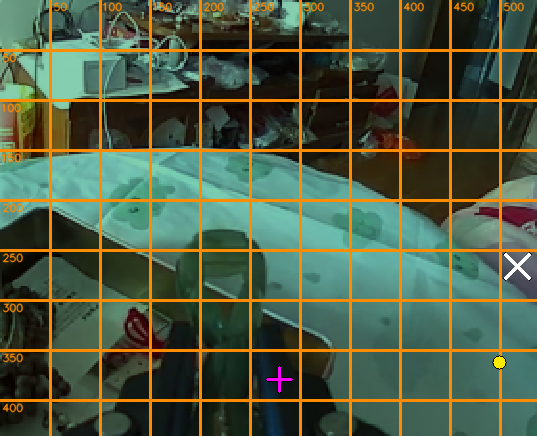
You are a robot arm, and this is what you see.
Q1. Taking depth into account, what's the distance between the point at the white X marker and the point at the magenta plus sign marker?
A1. They're about 50.5cm apart.

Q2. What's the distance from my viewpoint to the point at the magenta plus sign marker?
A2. Depth: 9.2cm.

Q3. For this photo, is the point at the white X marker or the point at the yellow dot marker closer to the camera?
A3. The point at the yellow dot marker is closest.

